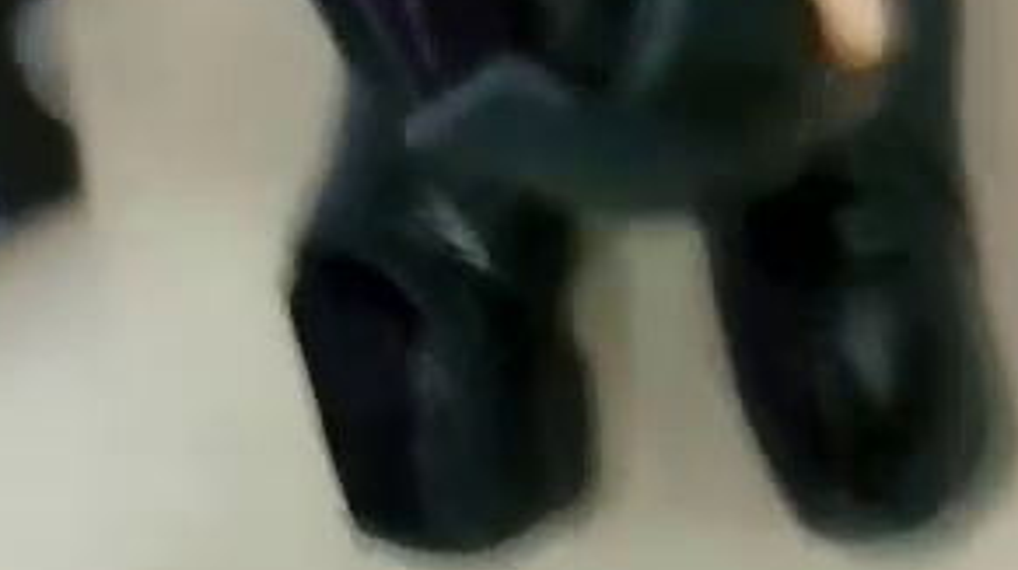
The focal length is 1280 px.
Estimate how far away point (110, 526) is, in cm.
69.7
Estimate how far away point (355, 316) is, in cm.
45.2
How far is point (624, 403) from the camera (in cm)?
47.6
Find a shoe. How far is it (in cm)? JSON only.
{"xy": [425, 295], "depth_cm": 42.4}
